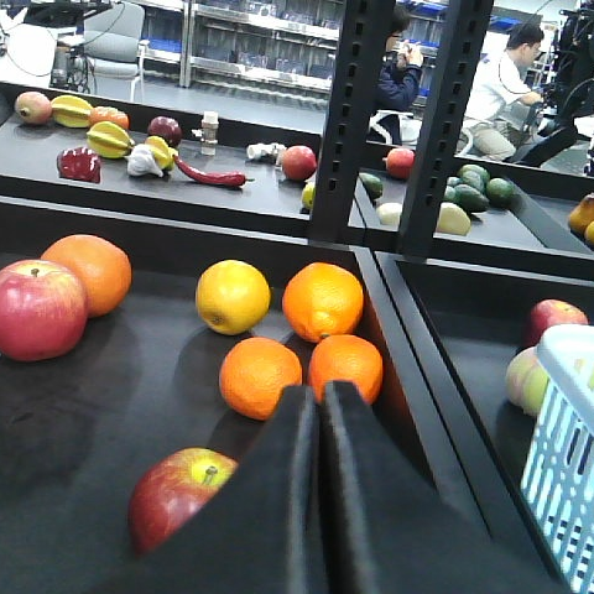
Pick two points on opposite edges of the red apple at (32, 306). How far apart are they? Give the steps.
Actual span ≈ 9.5 cm
Opposite edges: (32, 260), (32, 360)
Span in pixels = 360 - 260 = 100 px
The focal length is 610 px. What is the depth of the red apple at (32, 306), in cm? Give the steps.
Depth = focal length × actual span / span in pixels = 610 × 9.5 / 100 = 58.0 cm
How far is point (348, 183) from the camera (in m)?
0.83
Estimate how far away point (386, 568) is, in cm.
6.2
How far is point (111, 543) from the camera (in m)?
0.41
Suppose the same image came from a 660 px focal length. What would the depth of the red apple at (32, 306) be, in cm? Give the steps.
Depth = focal length × actual span / span in pixels = 660 × 9.5 / 100 = 62.7 cm
